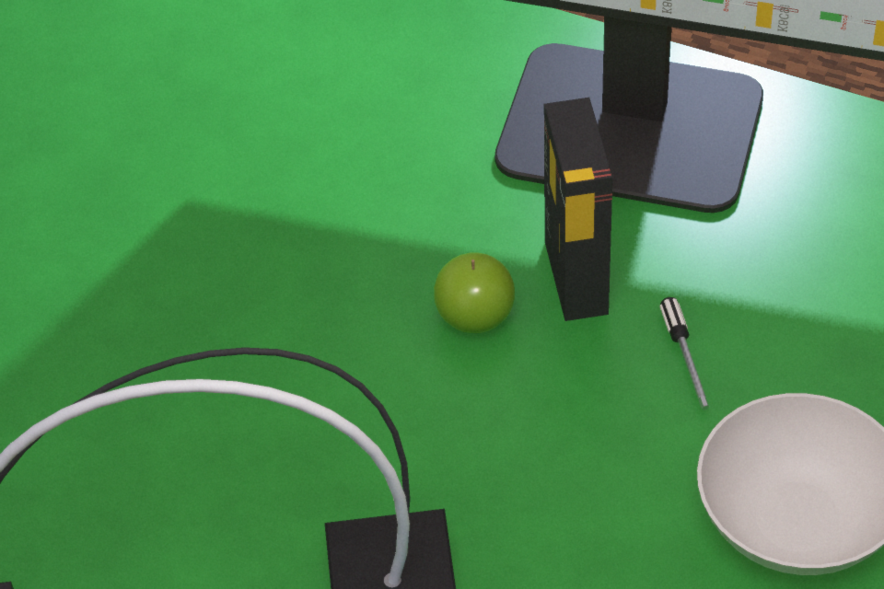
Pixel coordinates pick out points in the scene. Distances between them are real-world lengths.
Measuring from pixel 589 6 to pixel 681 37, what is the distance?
3.622 ft

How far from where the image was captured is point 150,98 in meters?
2.036

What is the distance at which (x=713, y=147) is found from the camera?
195.6 centimetres

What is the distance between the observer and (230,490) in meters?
1.753

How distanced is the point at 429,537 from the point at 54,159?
0.563 m

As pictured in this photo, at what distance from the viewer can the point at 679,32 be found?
296.8 centimetres

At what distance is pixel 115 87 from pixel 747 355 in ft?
2.126

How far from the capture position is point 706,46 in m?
2.950

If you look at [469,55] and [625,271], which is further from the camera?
[469,55]

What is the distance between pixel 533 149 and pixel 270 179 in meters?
0.236

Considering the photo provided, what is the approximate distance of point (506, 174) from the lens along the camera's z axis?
1.953 m

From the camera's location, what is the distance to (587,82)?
2.014 metres

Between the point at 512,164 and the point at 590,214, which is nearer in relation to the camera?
the point at 590,214

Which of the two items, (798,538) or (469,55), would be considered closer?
(798,538)

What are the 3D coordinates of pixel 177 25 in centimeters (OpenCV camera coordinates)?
(-25.2, -25.7, 209.8)

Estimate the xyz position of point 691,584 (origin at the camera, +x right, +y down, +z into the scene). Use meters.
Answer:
(0.190, 0.222, 1.681)

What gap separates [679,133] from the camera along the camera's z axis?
77.48 inches
